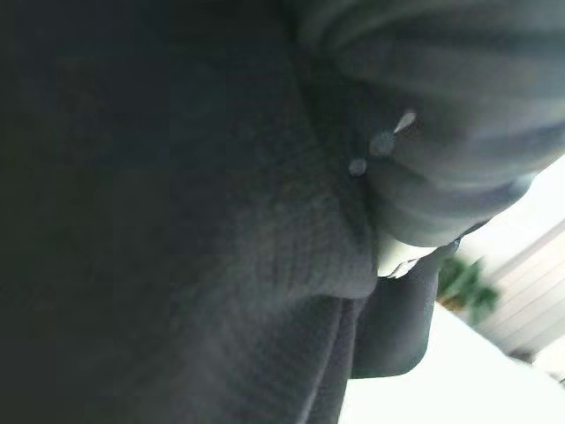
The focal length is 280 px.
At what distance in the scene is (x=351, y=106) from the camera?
61 mm

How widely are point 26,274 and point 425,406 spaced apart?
0.540 m

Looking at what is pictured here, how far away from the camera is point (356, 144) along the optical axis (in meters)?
0.066

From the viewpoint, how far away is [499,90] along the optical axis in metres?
0.043

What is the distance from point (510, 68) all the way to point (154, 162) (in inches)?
2.18

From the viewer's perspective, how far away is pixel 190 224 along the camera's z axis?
0.044 metres

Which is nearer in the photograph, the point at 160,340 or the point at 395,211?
the point at 160,340

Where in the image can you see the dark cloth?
(176, 221)

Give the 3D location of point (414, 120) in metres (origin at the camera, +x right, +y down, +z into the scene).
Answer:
(0.025, -0.021, 0.054)

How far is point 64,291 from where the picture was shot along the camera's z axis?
0.125 ft

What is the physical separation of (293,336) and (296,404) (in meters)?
0.016

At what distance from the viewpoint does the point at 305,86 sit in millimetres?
61

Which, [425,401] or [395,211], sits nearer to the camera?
[395,211]

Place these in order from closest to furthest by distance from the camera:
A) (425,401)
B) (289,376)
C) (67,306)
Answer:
(67,306), (289,376), (425,401)

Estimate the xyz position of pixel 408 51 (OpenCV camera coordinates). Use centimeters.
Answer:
(2.0, -2.9, 4.6)

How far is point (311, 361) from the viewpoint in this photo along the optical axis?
6.7 centimetres

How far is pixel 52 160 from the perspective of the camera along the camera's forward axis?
3.8 centimetres

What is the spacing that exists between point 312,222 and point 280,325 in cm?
2.4
